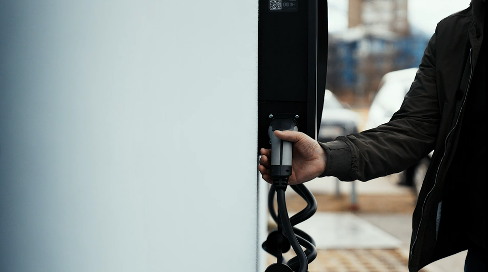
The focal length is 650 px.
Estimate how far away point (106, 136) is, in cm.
93.6
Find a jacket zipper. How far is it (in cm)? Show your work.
Pixel: (445, 151)
Endpoints: (410, 254), (471, 48)
Size in the image = √((471 - 410)² + (254 - 48)²) = 215 px
Real size ≈ 41.7 cm
Depth = focal length · real size / size in the image = 650 · 41.7 / 215 = 126.1 cm
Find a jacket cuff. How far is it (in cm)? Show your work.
Pixel: (337, 159)
Endpoints: (334, 140), (341, 180)
Size in the image = √((341 - 334)² + (180 - 140)²) = 41 px
Real size ≈ 7.1 cm
Depth = focal length · real size / size in the image = 650 · 7.1 / 41 = 112.6 cm
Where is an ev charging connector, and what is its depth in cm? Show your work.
Pixel: (281, 151)
Endpoints: (280, 188), (282, 118)
Size in the image = √((282 - 280)² + (188 - 118)²) = 70 px
Real size ≈ 10.5 cm
Depth = focal length · real size / size in the image = 650 · 10.5 / 70 = 97.5 cm
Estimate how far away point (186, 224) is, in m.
0.949
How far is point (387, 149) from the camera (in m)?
1.207
